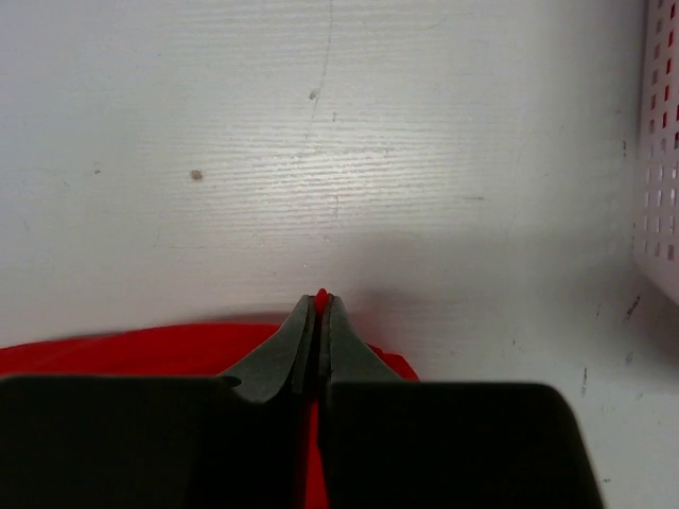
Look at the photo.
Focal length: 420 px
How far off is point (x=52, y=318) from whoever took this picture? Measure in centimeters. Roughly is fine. 23
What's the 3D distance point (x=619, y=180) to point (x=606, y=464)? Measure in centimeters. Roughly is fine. 15
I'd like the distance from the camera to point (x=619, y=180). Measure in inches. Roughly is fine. 8
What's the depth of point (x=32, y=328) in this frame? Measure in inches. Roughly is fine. 9
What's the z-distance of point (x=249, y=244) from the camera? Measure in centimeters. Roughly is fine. 22
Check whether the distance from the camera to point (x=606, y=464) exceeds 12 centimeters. Yep
